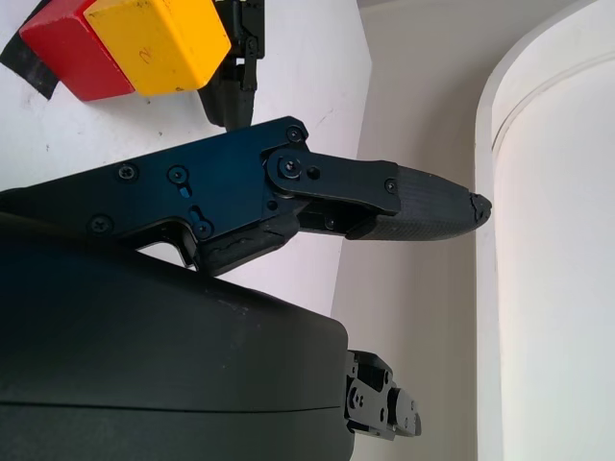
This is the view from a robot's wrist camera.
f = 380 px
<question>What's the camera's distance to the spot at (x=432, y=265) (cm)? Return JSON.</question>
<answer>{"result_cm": 93.2}</answer>
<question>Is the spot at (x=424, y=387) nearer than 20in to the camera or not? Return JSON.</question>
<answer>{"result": false}</answer>
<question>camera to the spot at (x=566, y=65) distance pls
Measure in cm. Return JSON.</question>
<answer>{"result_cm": 102.4}</answer>
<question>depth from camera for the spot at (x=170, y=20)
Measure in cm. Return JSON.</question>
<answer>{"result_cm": 18.6}</answer>
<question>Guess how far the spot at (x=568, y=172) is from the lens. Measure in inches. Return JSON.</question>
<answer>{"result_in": 36.6}</answer>
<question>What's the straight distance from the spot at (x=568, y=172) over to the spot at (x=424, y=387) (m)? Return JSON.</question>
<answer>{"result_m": 0.634}</answer>
